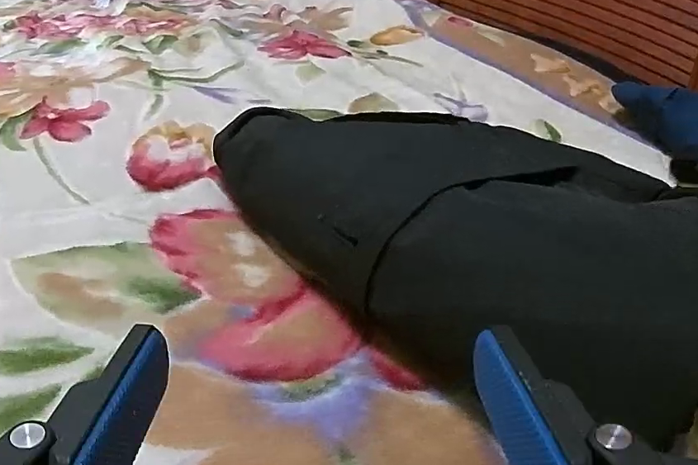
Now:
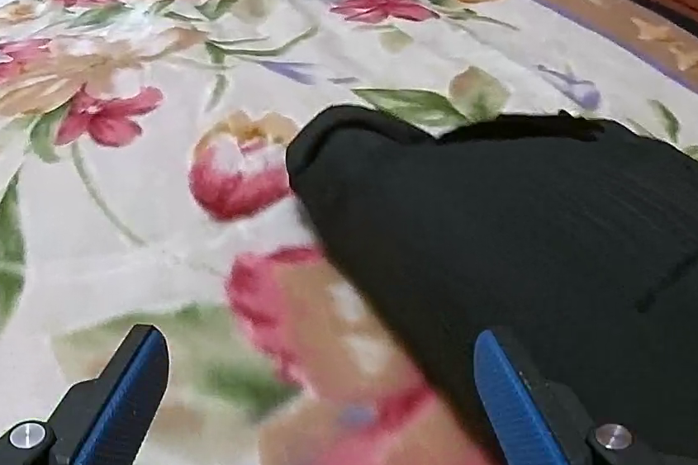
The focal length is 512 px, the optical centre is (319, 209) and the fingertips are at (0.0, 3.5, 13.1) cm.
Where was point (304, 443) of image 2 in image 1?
[198, 327]
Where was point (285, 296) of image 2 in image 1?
[194, 239]
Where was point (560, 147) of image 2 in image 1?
[427, 129]
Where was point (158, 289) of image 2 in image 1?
[97, 231]
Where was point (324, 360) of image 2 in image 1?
[219, 278]
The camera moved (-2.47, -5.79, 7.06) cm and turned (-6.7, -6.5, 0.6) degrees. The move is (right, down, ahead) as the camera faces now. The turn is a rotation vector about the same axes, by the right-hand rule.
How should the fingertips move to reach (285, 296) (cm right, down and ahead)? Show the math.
In image 1: (194, 239)
Lens distortion: small
Corrected for the turn = (194, 239) rotated by (6.7, 6.5, -0.6) degrees = (254, 180)
Disparity in y = 180 - 296 = -116 px
Pixels from centre = 180 - 209 = -29 px
Depth = (focal length * move down - pixels from centre * move ahead) / disparity = (512 * (-5.79) - (-29) * 7.06) / (-116) = (-2964.48 - (-204.74)) / (-116) = -2759.74 / (-116) = 23.8 cm
Right of the camera = (x - centre x) * depth / focal length = (285 - 319) * 23.8 / 512 = -1.6 cm
Down from the camera = (y - centre y) * depth / focal length = (296 - 209) * 23.8 / 512 = 4.0 cm
Offset = (right, down, depth) - fingertips = (-1.6, 4.0, 23.8) - (0.0, 3.5, 13.1) = (-1.6, 0.5, 10.7) cm
Would closing now pinch that exact spot? no
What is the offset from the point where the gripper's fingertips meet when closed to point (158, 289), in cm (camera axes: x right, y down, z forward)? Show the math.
In image 1: (97, 231)
Lens distortion: large, but it has little effect on this depth
Corrected for the turn = (97, 231) rotated by (6.7, 6.5, -0.6) degrees = (163, 173)
Disparity in y = 173 - 289 = -116 px
Pixels from centre = 173 - 209 = -36 px
Depth = (focal length * move down - pixels from centre * move ahead) / disparity = (512 * (-5.79) - (-36) * 7.06) / (-116) = (-2964.48 - (-254.16)) / (-116) = -2710.32 / (-116) = 23.4 cm
Right of the camera ≈ -7.7 cm
Down from the camera ≈ 3.8 cm
Offset = (right, down, depth) - fingertips = (-7.7, 3.8, 23.4) - (0.0, 3.5, 13.1) = (-7.7, 0.3, 10.3) cm
Would closing now pinch that exact spot? no
